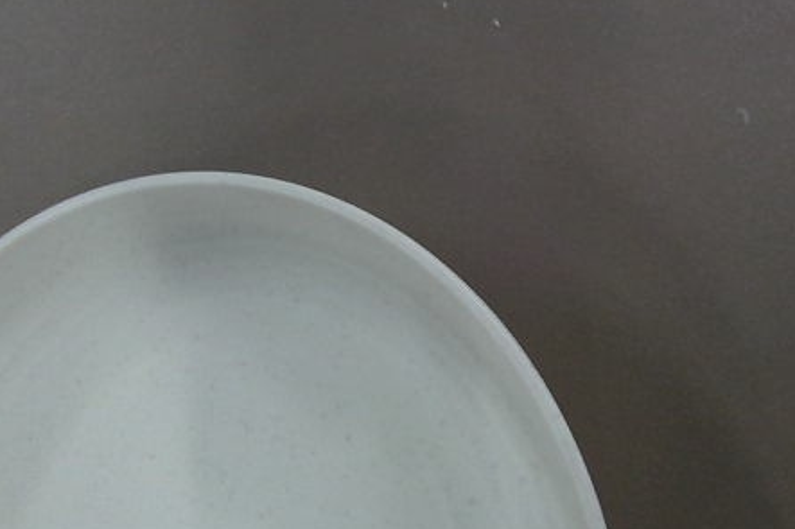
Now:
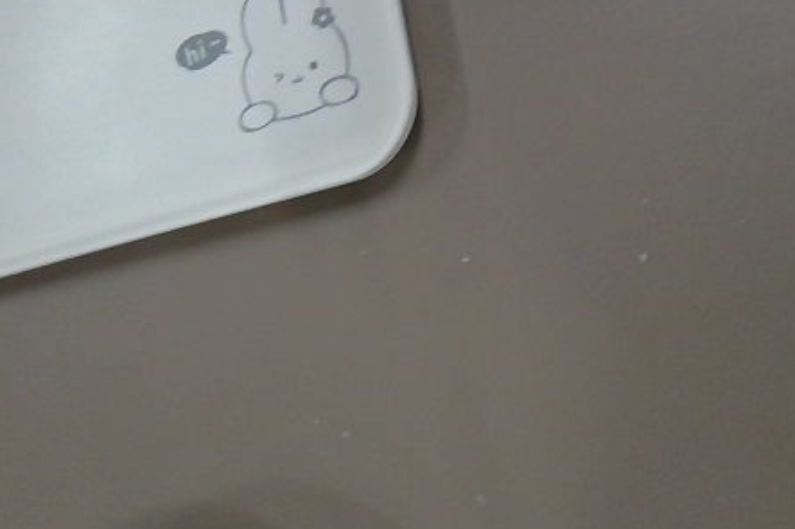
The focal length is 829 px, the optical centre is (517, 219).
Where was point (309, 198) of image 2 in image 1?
out of view
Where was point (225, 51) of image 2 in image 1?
out of view
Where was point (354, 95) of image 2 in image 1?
out of view
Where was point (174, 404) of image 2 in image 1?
out of view
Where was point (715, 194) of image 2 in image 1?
out of view
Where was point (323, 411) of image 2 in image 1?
out of view
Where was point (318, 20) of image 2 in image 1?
out of view
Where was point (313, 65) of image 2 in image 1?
out of view
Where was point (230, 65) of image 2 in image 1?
out of view
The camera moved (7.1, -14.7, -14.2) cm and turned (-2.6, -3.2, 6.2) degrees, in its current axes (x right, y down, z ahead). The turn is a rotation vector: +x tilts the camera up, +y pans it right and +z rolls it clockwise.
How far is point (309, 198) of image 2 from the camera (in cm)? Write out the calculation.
Same point in image 1: out of view, so can't triangulate
Depth by eye: about 35.6 cm
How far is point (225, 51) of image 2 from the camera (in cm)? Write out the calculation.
Same point in image 1: out of view, so can't triangulate
Depth by eye: about 37.3 cm
